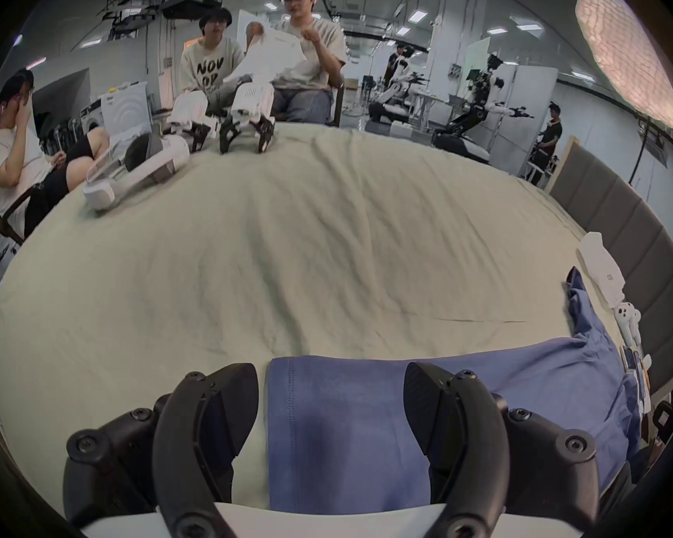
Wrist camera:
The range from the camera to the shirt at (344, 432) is 12.7 cm.
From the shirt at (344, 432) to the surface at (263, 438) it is 5.7 cm.
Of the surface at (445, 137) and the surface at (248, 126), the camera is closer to the surface at (248, 126).
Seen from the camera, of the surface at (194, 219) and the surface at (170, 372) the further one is the surface at (194, 219).
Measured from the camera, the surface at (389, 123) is 300.0 cm away.
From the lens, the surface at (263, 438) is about 12.0 cm away.
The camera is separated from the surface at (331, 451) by 11.7 cm.
